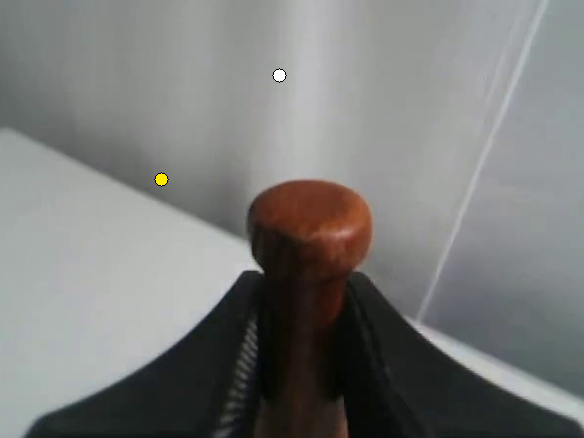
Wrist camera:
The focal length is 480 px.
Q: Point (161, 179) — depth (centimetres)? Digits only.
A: 75.1
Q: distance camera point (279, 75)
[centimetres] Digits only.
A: 55.7
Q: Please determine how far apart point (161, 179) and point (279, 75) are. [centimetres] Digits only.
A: 29.1
